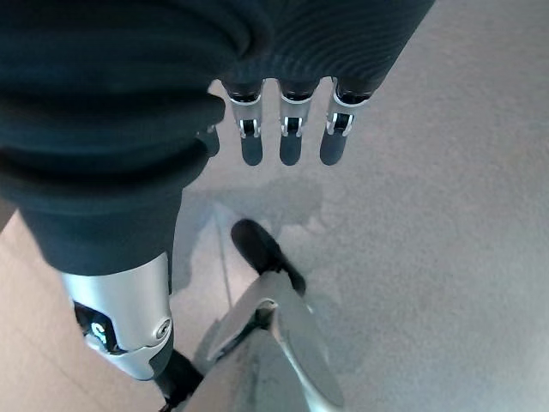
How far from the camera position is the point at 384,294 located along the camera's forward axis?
0.516m

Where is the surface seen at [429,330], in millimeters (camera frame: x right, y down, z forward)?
(316, 210, 508)

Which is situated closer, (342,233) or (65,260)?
(65,260)

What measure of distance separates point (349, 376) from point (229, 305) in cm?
27.4

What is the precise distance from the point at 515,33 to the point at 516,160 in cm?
22.6

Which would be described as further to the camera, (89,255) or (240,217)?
(240,217)

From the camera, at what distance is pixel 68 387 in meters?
0.622

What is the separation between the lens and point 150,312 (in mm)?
105

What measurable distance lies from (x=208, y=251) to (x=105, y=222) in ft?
1.648

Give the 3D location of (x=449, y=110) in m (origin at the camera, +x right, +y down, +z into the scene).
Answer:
(0.344, -0.196, 0.492)

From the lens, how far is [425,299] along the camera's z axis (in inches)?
19.96

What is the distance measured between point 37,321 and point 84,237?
754 mm

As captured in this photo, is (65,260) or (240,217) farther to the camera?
(240,217)

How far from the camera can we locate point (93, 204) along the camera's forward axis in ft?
0.210

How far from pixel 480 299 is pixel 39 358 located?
945 mm

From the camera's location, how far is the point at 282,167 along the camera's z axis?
538 mm

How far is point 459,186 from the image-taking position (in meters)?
0.493

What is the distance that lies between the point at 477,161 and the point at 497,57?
18.7 centimetres

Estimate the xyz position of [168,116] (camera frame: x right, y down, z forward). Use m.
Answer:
(-0.021, -0.024, 0.063)

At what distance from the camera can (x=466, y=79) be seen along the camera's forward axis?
0.486m

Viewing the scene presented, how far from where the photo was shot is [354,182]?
518 millimetres
